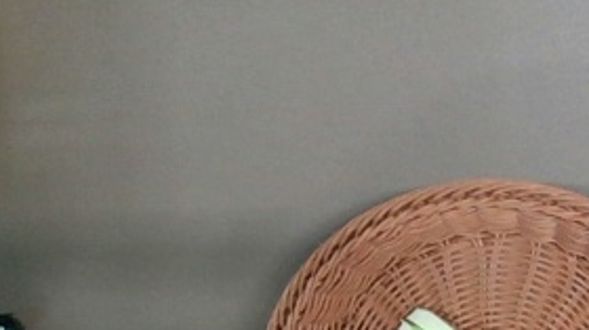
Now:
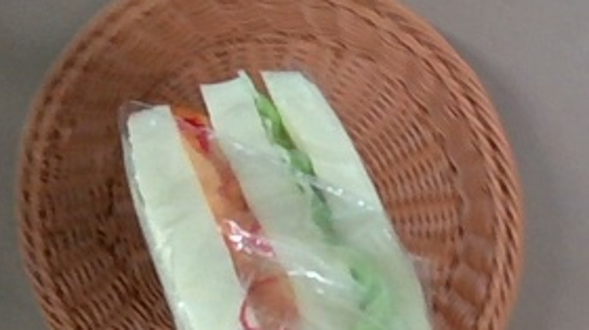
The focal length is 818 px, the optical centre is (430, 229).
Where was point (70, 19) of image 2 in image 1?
[246, 305]
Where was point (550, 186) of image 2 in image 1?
out of view
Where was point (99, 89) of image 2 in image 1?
out of view
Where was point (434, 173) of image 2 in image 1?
out of view
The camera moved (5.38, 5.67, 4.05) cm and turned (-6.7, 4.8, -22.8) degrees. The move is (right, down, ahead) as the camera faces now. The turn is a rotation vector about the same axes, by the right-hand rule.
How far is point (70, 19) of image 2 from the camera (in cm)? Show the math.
In image 1: (246, 305)
Lens distortion: small
With the camera's turn undone = (246, 305) rotated by (6.7, -4.8, 22.8) degrees = (177, 119)
Parallax in x = 177 − 70 = 107 px
Pixels from centre = 177 − 430 = -253 px
Depth = (focal length × move right − pixels from centre × move ahead) / parallax = (818 × 5.38 − (-253) × 4.05) / 107 = (4400.84 − (-1024.65)) / 107 = 5425.49 / 107 = 50.7 cm
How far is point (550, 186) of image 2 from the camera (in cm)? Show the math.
In image 1: out of view, so can't triangulate
Estimated depth ≈ 49.8 cm
